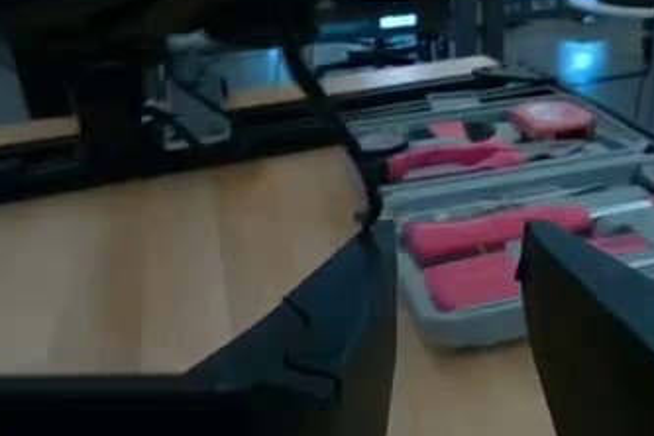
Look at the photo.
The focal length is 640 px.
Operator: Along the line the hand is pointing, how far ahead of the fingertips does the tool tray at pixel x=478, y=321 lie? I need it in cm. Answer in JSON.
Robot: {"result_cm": 14.2}
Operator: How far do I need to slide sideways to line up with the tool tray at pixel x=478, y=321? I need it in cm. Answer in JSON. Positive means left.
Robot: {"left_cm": -2.5}
